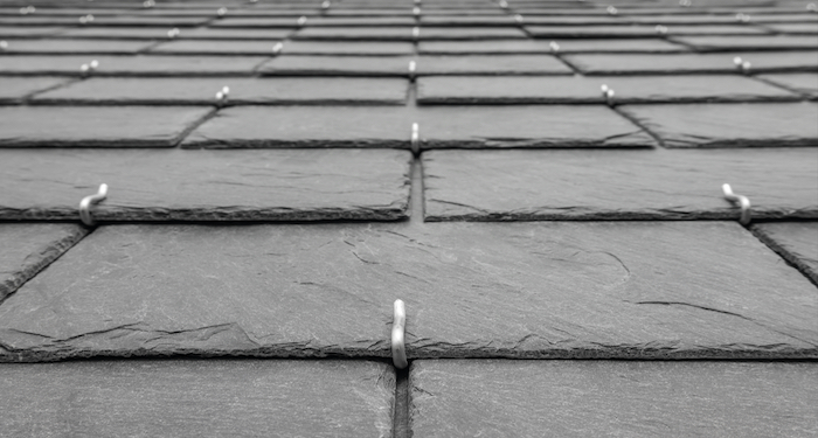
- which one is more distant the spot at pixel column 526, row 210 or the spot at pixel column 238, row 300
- The spot at pixel column 526, row 210.
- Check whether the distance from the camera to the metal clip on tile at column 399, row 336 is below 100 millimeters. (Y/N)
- N.
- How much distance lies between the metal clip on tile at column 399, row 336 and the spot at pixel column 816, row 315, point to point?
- 145 millimeters.
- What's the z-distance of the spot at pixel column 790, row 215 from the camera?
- 282 millimeters.
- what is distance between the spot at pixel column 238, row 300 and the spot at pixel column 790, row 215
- 227 millimeters.
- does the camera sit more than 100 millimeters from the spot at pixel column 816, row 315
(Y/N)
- Y.
